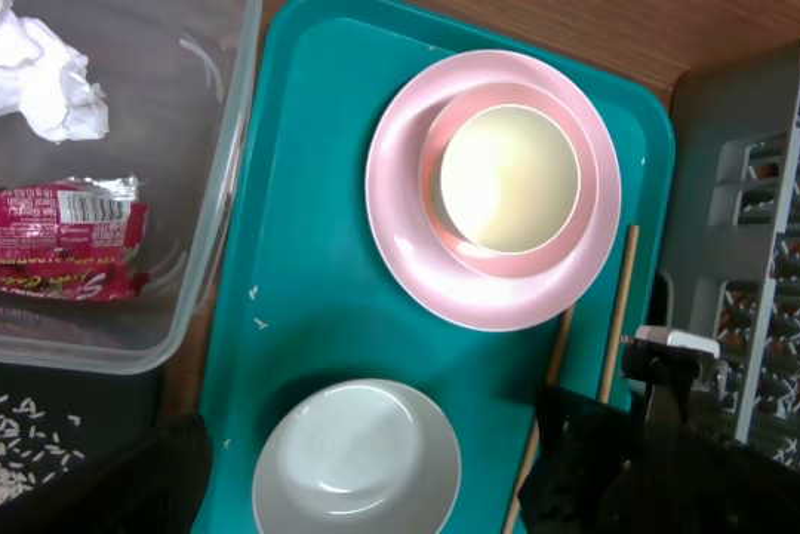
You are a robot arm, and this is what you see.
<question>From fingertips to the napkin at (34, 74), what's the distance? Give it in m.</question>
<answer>0.27 m</answer>
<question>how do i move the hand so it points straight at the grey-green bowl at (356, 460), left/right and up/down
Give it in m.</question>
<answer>left 0.06 m and down 0.18 m</answer>
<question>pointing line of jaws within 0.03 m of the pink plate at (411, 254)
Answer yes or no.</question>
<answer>no</answer>
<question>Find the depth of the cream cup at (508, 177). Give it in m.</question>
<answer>0.26 m</answer>
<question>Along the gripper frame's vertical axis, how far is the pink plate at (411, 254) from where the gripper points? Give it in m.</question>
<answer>down 0.06 m</answer>
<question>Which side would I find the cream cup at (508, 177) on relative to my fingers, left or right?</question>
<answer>right</answer>
